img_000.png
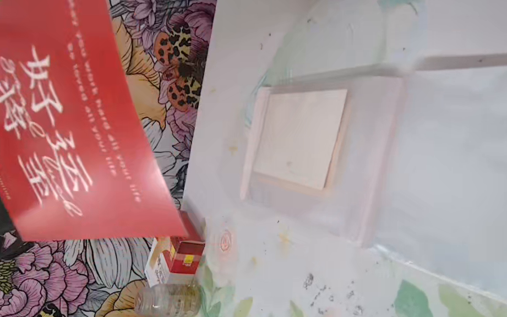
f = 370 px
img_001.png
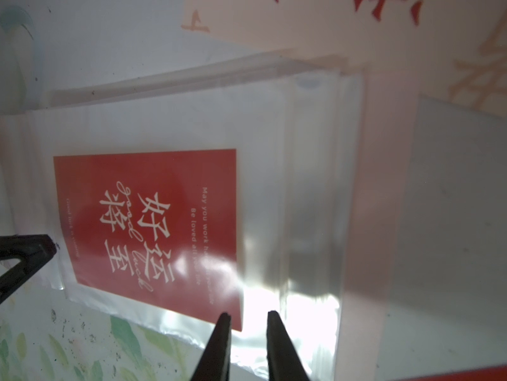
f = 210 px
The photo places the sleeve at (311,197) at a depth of 101 millimeters.
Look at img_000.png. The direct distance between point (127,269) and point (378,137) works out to 562 millimeters.
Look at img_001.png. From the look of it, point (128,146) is 125 millimeters from the camera.
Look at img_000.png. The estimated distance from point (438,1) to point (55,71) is 313 millimeters.
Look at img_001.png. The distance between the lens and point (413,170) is 88 millimeters.
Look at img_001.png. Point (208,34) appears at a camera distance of 110 millimeters.
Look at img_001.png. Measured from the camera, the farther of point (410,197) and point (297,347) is point (297,347).
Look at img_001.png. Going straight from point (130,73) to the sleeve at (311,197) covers 128 millimeters.
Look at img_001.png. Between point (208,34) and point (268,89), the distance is 44 millimeters.
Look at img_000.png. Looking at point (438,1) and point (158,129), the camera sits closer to point (438,1).
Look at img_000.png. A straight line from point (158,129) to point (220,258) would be 300 millimeters long.
